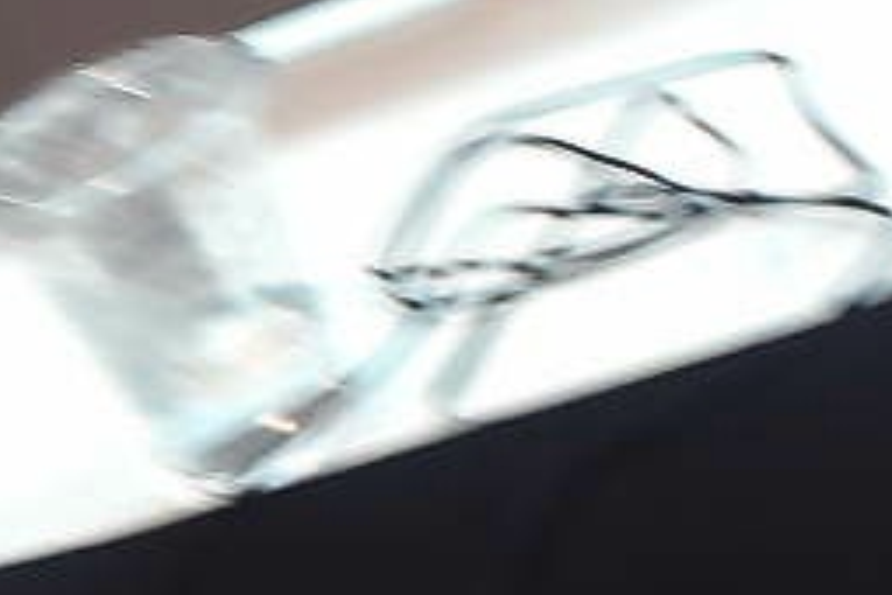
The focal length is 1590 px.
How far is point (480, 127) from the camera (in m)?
0.588
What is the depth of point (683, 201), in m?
0.483
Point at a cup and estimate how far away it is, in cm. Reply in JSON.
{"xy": [127, 187], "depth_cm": 39.2}
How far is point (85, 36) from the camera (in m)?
0.739
